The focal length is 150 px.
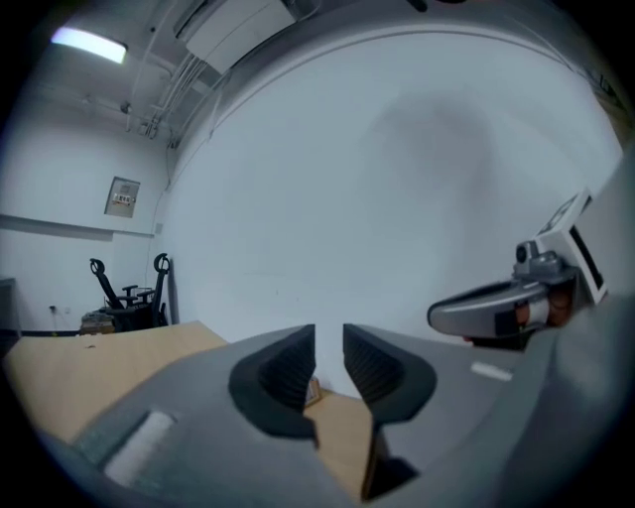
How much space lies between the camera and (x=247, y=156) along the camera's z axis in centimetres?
54.2

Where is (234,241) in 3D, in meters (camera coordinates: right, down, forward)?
(-0.342, -0.040, 0.520)

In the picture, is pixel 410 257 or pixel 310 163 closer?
pixel 410 257

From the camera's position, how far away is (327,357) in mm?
324

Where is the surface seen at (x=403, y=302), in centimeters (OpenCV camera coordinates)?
(15.3, 9.8, 26.3)

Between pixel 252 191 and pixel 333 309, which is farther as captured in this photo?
pixel 252 191

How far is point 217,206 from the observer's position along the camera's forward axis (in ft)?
2.04

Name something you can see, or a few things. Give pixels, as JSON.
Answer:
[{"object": "card stand", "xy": [311, 392]}]

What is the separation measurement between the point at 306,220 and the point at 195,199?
968 millimetres

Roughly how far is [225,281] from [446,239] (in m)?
0.71

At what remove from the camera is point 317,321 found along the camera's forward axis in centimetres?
34.4

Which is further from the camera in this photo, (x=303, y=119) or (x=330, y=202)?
(x=303, y=119)

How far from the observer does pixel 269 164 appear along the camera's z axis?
0.47 m

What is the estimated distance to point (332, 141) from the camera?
0.36 m

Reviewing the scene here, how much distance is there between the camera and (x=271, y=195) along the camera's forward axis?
0.44 meters

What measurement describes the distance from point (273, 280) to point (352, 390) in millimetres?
362

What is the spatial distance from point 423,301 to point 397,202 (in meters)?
0.20

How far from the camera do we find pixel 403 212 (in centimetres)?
27.3
